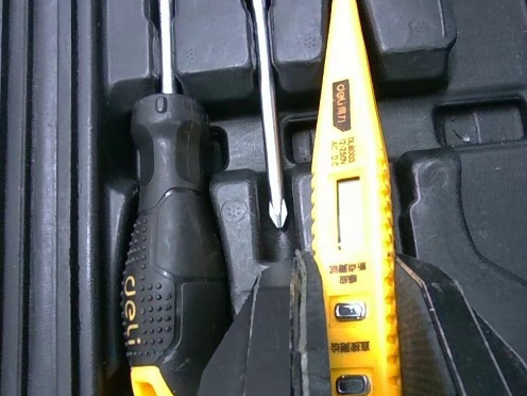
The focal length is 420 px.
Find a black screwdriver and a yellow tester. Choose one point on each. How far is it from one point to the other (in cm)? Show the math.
Black screwdriver: at (169, 306), depth ≈ 9.5 cm
Yellow tester: at (341, 199), depth ≈ 9.5 cm
Offset in the image plane ≈ 4.6 cm
Depth offset = 9.5 - 9.5 = 0.0 cm
Straight-line distance = √(offset in the image plane² + depth offset²) = √(4.6² + 0.0²) = 4.6 cm
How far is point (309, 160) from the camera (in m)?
0.118
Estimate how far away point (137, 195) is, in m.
0.110
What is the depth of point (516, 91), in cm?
12.0
